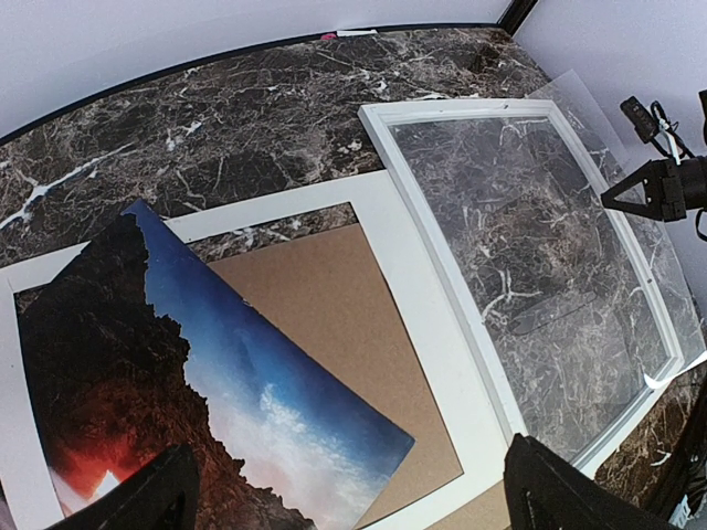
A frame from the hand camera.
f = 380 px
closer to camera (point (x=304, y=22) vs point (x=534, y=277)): point (x=534, y=277)
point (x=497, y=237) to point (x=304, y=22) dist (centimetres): 35.7
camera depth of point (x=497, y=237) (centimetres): 36.5
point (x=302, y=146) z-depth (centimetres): 34.6
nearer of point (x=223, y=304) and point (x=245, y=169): point (x=223, y=304)
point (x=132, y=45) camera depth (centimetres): 31.2
